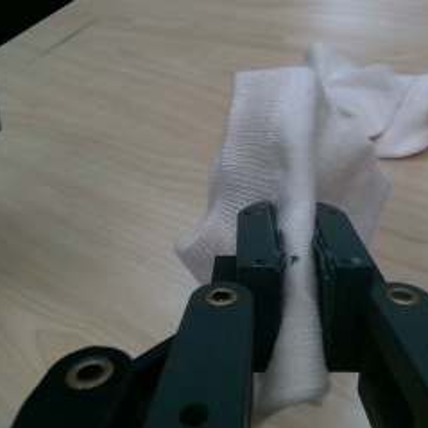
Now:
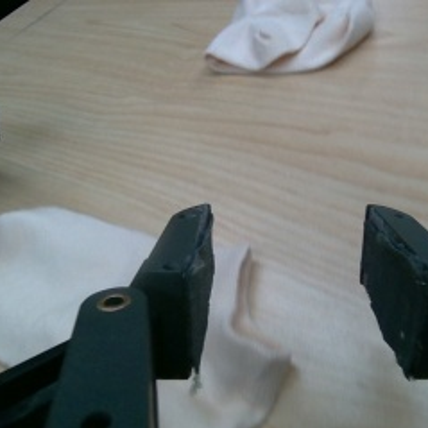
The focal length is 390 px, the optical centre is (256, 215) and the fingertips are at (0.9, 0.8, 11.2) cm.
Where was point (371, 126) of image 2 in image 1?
out of view
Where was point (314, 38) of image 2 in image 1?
[397, 120]
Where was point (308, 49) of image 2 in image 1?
[391, 133]
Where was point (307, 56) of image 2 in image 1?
[389, 141]
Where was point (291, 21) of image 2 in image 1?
[369, 96]
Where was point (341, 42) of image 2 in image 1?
out of view
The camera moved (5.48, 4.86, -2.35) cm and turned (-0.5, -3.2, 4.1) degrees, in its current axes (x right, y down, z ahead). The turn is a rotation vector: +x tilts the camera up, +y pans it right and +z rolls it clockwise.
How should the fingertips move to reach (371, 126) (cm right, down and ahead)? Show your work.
Same point in image 1: out of view, so can't triangulate
Estimated depth: about 19.9 cm
Right of the camera = (x - centre x) * depth / focal length = (371 - 256) * 19.9 / 390 = 5.9 cm
Down from the camera = (y - centre y) * depth / focal length = (126 - 215) * 19.9 / 390 = -4.5 cm
From the fingertips = (right, down, depth) - fingertips = (5.9, -4.5, 19.9) - (0.9, 0.8, 11.2) = (5.0, -5.3, 8.7) cm
Between the fingers? no
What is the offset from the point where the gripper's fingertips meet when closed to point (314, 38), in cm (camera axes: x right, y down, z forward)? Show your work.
Same point in image 1: (397, 120)
Lens distortion: small
Without the rotation = (397, 120) rotated by (0.5, 3.2, -4.1) degrees = (415, 103)
Parallax in x = 415 - 314 = 101 px
Pixels from centre = 415 - 256 = 159 px
Depth = (focal length * move right - pixels from centre * move ahead) / parallax = (390 * 5.48 - 159 * (-2.35)) / 101 = (2137.2 - (-373.65)) / 101 = 2510.85 / 101 = 24.9 cm
Right of the camera = (x - centre x) * depth / focal length = (314 - 256) * 24.9 / 390 = 3.7 cm
Down from the camera = (y - centre y) * depth / focal length = (38 - 215) * 24.9 / 390 = -11.3 cm
From the fingertips = (right, down, depth) - fingertips = (3.7, -11.3, 24.9) - (0.9, 0.8, 11.2) = (2.8, -12.1, 13.7) cm
Between the fingers? no
